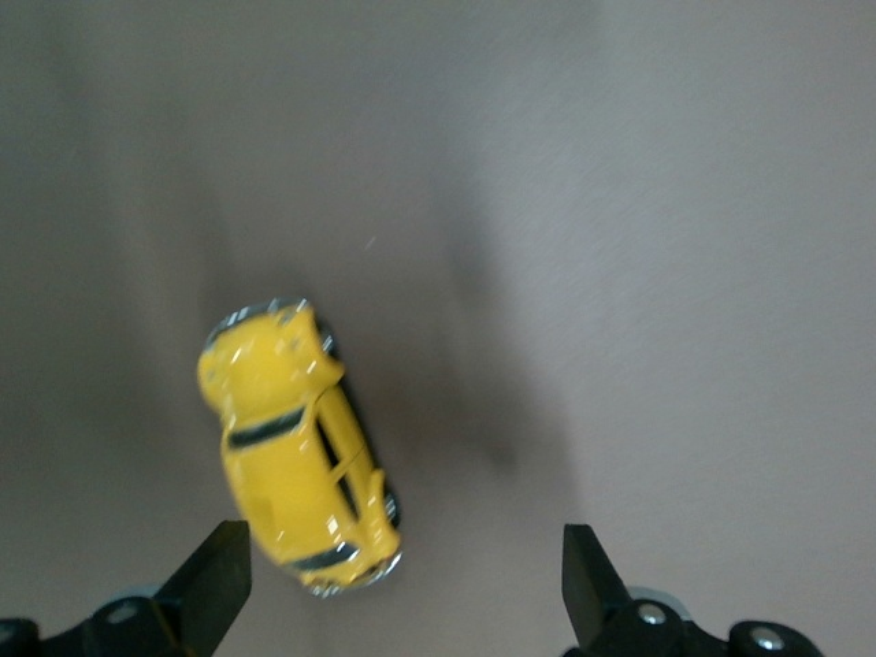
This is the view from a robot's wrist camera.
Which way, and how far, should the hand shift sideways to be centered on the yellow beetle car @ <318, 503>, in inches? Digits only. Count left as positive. +1.3
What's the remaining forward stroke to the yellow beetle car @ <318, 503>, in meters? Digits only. 0.016
